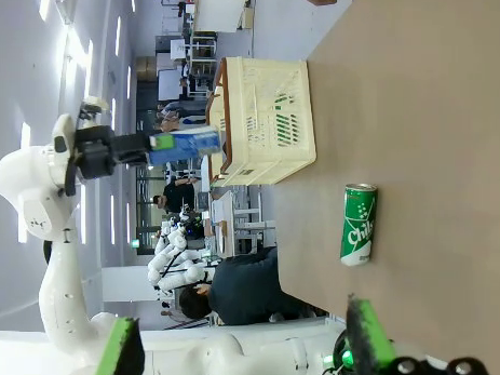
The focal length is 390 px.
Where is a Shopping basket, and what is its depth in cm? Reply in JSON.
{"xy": [265, 131], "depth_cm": 85.1}
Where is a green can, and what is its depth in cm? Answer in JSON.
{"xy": [359, 225], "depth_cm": 61.7}
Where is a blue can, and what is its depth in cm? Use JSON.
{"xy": [181, 143], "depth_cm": 66.2}
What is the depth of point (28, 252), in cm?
297.2
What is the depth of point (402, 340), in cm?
55.2
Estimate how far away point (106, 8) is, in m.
4.752
